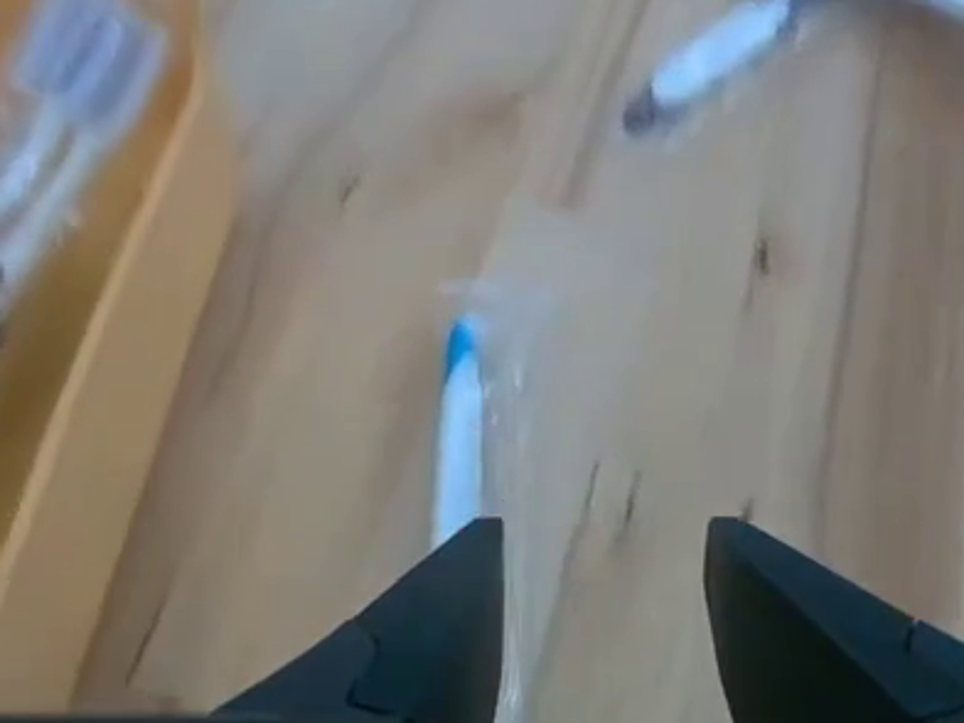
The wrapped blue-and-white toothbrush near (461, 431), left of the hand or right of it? Left
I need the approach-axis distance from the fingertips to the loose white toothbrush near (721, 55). 17.5 centimeters
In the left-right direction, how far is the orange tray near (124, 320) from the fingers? 9.4 centimeters left
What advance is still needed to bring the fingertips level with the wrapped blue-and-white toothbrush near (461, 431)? 8.5 centimeters
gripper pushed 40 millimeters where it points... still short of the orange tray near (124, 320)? Yep
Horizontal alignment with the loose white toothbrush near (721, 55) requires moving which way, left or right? Right
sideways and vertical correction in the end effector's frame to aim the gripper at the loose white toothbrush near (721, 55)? 4.4 centimeters right, then 7.2 centimeters up
